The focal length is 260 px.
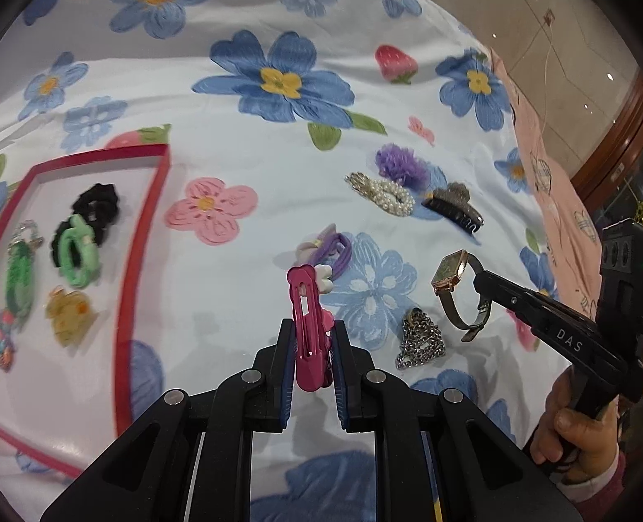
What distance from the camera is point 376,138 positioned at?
373 mm

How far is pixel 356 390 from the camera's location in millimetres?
75

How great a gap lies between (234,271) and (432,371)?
0.182m

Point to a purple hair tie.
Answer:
(332, 252)

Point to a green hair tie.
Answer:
[78, 256]

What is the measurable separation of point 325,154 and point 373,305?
196mm

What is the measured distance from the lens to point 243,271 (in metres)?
0.189

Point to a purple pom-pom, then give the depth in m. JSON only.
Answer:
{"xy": [401, 163], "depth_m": 0.318}

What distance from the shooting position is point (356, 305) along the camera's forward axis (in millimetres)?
205

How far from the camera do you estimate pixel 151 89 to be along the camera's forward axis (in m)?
0.247

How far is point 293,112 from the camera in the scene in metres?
0.335

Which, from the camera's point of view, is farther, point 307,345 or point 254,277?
point 254,277

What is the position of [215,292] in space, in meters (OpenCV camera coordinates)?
(-0.076, 0.023, 0.172)

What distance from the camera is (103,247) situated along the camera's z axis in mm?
156

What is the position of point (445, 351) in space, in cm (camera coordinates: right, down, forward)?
(11.5, 8.2, 20.5)

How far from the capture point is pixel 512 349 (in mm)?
228

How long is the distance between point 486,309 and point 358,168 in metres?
0.227

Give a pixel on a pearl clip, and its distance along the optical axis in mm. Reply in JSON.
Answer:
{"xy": [384, 194], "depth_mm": 289}

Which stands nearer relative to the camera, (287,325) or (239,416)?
(239,416)

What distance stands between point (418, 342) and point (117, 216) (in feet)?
0.957

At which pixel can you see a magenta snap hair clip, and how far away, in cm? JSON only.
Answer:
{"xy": [306, 322], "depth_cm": 11.6}

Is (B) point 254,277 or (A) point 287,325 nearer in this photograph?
(A) point 287,325

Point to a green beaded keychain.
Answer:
(18,277)
